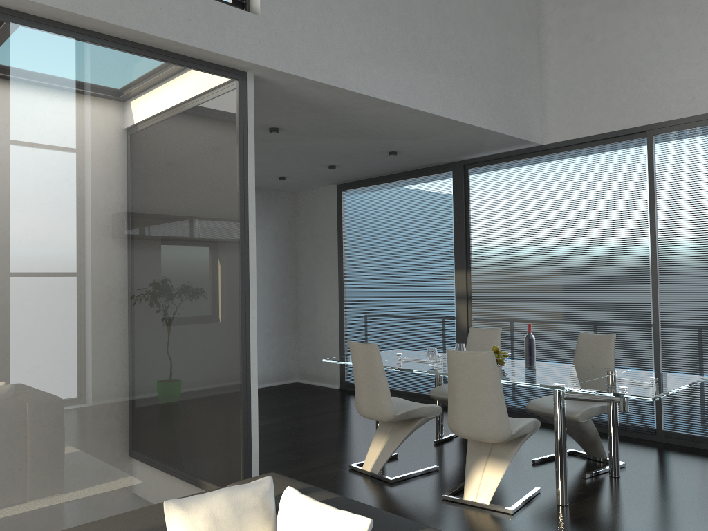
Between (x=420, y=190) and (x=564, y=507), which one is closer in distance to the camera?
(x=564, y=507)

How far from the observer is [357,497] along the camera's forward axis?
3.96m

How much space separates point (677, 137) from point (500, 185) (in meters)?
1.71

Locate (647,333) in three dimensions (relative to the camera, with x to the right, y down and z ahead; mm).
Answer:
(2515, 584, 5255)

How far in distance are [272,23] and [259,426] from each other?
381 cm

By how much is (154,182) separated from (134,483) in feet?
5.27

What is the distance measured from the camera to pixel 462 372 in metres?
3.77

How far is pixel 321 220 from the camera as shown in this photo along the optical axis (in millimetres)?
8357

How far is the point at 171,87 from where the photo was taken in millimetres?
3442

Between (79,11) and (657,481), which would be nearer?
(79,11)

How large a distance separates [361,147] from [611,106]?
2.30 metres

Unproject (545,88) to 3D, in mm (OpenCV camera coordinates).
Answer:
(1860, -1726, 5967)

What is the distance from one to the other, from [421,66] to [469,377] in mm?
2435

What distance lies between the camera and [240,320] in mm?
3701

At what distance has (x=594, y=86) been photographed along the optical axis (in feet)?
18.4

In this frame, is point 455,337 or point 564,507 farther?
point 455,337

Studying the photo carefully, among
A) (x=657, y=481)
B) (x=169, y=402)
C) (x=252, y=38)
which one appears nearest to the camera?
(x=169, y=402)

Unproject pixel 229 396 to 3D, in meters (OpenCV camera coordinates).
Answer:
(-0.74, 0.78, 3.63)

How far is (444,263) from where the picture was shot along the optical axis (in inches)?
269

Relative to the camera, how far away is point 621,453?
4.86 metres

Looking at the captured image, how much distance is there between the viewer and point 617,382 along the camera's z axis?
3828mm

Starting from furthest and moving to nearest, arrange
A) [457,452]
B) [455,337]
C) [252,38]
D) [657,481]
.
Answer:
[455,337] → [457,452] → [657,481] → [252,38]

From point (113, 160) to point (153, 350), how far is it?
40.5 inches
